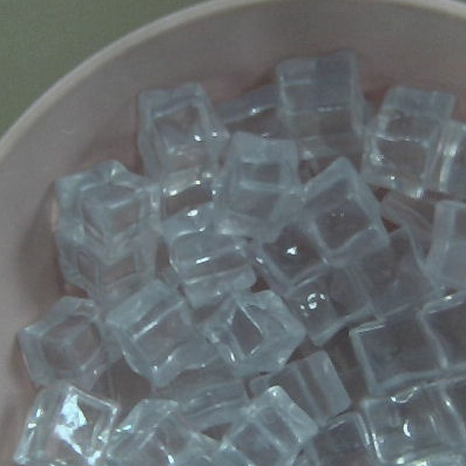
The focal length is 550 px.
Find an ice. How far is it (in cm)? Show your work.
Pixel: (68, 423)
Edges: (27, 417), (105, 445)
Span in the image = √((105 − 27)² + (445 − 417)²) = 83 px
Real span ≈ 2.4 cm
Distance = focal length × real span / span in the image = 550 × 2.4 / 83 = 15.9 cm
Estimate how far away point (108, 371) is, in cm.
16.4
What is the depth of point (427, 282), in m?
0.16
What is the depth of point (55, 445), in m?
0.15
